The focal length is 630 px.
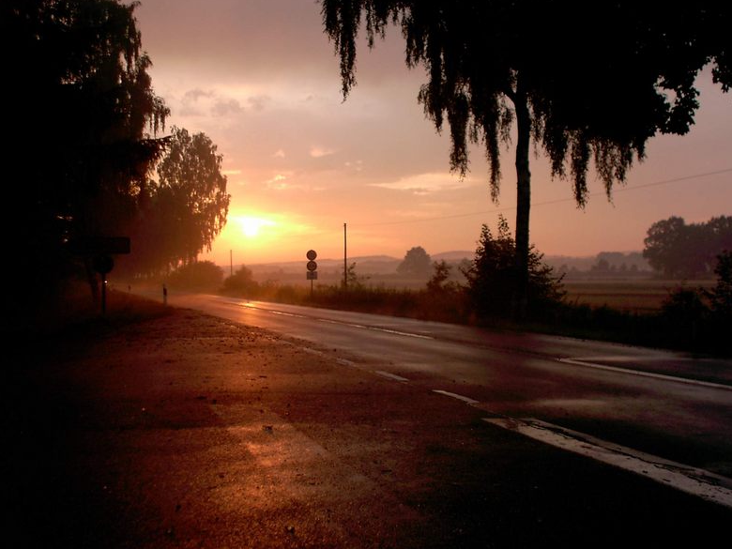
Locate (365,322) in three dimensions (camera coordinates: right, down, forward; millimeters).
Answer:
(-15, 1658, 21824)

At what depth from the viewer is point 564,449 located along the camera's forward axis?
5.28 m

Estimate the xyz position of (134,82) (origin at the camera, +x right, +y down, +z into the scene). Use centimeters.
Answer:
(-1145, -952, 3123)

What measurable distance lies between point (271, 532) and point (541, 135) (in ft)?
62.3

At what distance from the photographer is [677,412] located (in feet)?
22.5

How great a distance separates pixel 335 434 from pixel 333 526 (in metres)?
2.25

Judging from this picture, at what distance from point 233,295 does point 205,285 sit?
26293mm

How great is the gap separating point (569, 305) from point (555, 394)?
14.0 meters

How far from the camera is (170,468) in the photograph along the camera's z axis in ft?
15.8

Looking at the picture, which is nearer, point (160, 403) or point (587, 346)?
point (160, 403)

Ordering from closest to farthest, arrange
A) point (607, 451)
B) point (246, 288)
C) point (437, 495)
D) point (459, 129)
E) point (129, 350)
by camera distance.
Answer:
point (437, 495) < point (607, 451) < point (129, 350) < point (459, 129) < point (246, 288)

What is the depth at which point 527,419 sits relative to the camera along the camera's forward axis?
654 cm

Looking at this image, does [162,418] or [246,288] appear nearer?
[162,418]

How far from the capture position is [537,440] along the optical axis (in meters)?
5.59

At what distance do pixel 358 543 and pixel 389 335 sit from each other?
44.2 ft

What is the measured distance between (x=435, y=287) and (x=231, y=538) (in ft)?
82.9

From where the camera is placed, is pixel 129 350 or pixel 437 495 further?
pixel 129 350

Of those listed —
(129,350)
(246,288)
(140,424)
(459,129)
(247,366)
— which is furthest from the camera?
(246,288)

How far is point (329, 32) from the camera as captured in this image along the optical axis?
68.4ft

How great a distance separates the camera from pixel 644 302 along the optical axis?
51.9 m

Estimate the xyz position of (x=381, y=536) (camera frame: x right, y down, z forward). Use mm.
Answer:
(86, 1452, 3493)

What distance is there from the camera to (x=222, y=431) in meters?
6.07

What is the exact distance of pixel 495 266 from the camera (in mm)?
22844
